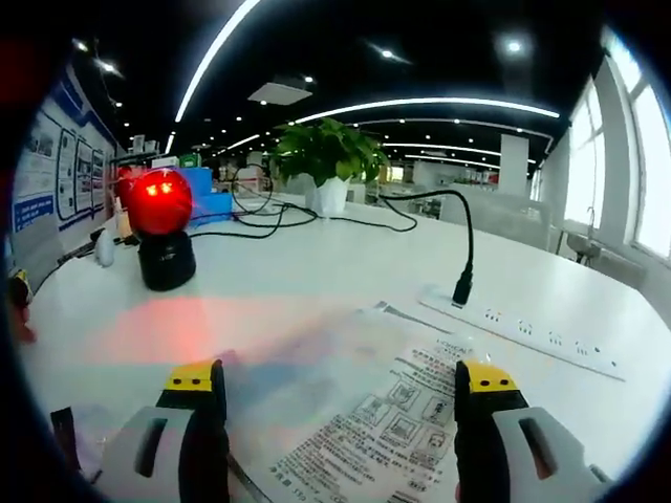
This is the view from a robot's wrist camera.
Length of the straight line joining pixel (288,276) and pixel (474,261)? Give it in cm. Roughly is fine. 31
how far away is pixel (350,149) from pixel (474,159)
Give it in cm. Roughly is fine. 554
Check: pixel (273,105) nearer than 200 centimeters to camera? No.
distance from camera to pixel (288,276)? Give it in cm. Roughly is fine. 26
